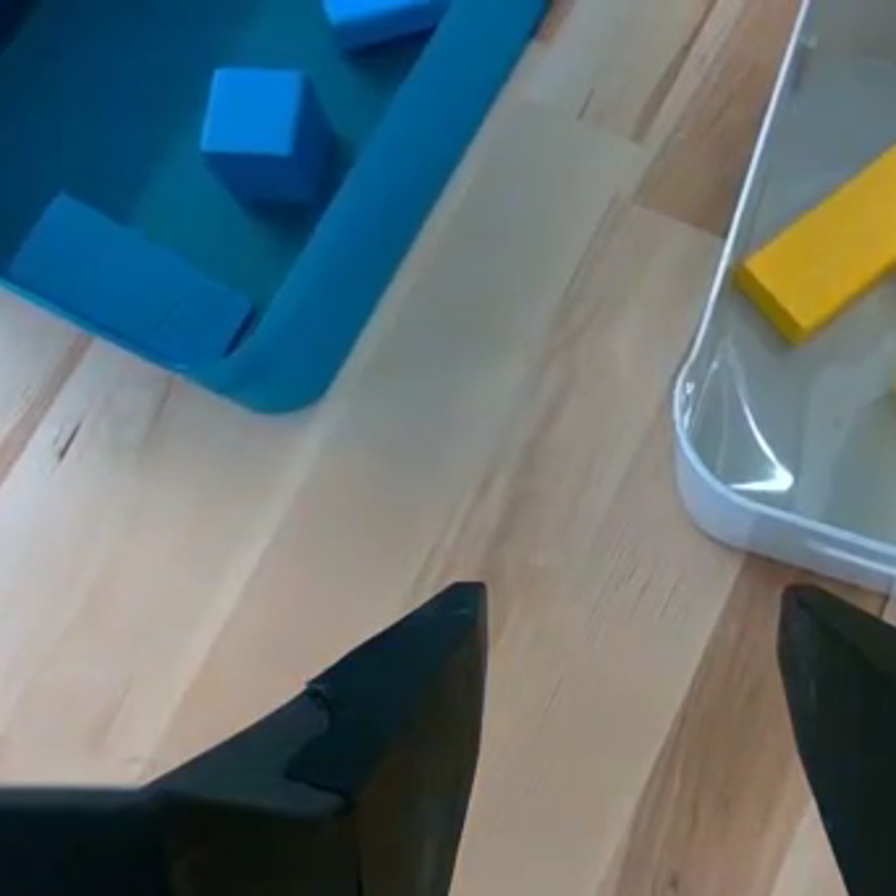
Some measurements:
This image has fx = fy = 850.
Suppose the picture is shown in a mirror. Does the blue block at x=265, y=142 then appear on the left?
no

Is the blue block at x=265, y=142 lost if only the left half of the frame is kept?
no

